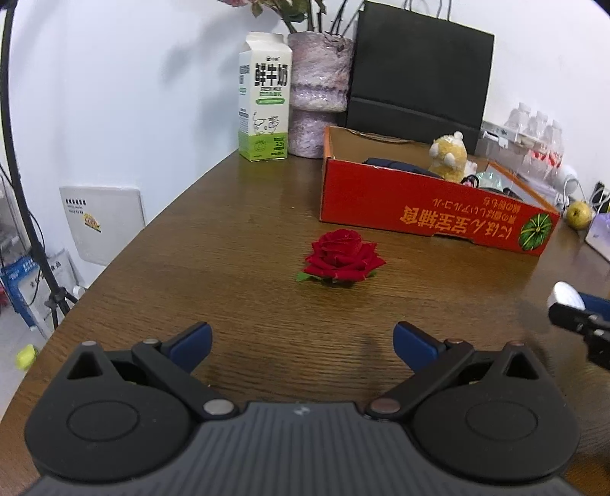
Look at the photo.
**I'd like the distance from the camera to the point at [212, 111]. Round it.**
59 cm

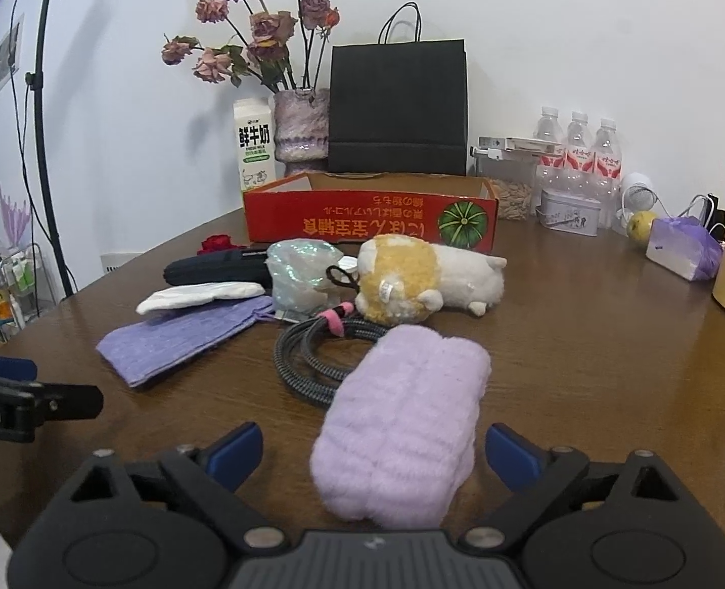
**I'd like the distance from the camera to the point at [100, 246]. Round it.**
113 cm

